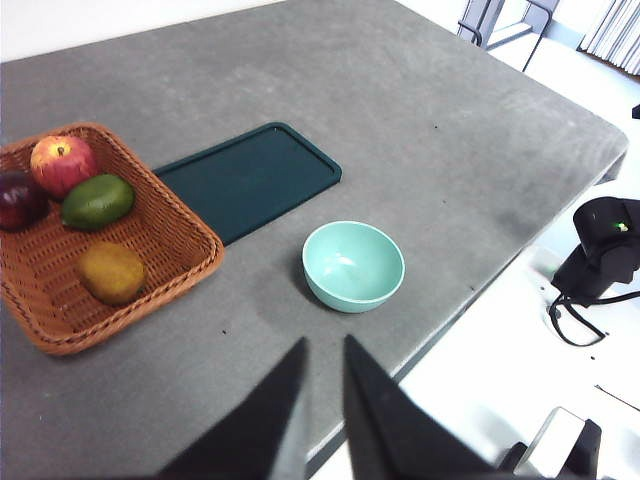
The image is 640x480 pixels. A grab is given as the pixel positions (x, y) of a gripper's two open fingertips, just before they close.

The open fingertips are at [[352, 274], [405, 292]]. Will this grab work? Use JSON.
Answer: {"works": true}

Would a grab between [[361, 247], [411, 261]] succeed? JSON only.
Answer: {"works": false, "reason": "finger_hits_object"}

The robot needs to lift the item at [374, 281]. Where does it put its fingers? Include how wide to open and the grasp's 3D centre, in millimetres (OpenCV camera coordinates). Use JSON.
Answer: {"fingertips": [[291, 245], [339, 274]], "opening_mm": 71, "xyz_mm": [-15, 23, 552]}

